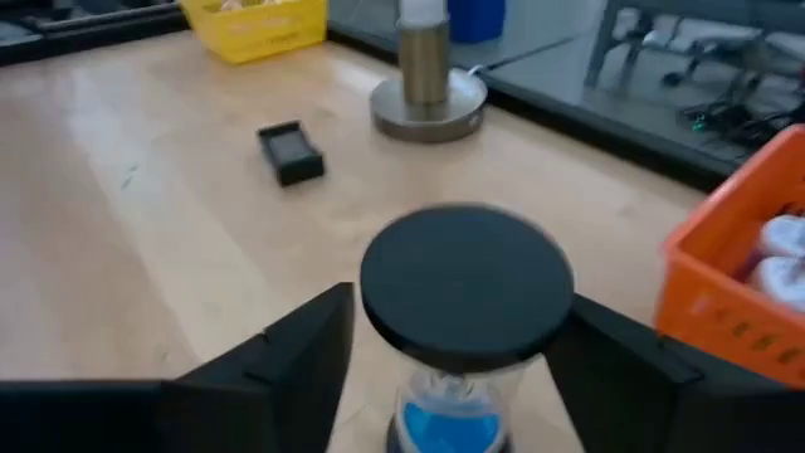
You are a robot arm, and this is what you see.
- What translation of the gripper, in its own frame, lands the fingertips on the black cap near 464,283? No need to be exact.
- right: 0 centimeters, then up: 2 centimeters, then back: 2 centimeters
